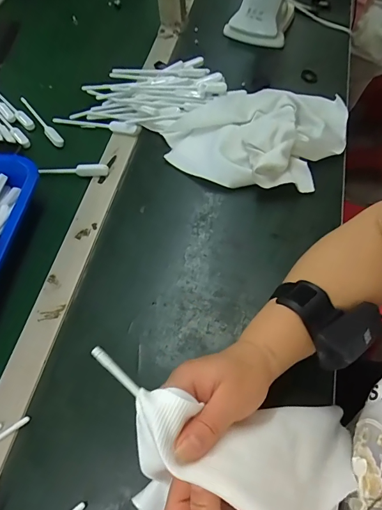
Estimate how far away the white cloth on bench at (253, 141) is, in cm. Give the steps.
Opposite edges: (161, 132), (345, 145)
Physical size ≈ 25.6 cm
Size in the image = √((345 − 161)² + (145 − 132)²) = 184 px
Focal length ≈ 370 px
Distance = focal length × physical size / size in the image = 370 × 25.6 / 184 = 51.5 cm
